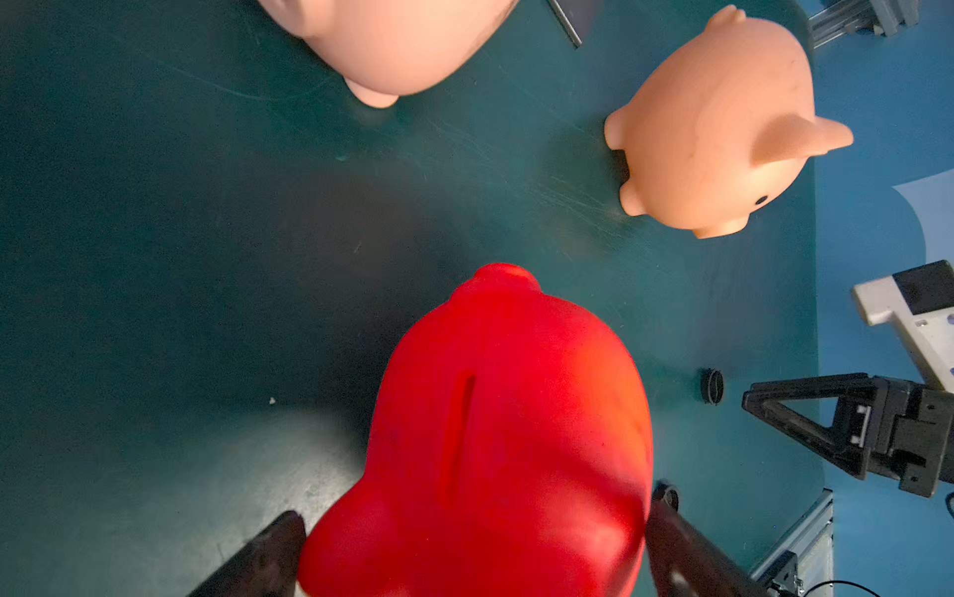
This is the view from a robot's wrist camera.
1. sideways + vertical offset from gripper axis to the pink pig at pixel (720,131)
Shift 5.5 inches to the right and 3.4 inches up.
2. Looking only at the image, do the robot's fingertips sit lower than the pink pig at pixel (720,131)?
Yes.
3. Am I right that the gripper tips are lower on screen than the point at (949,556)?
No.
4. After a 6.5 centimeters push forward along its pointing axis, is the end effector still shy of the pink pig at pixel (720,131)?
Yes.
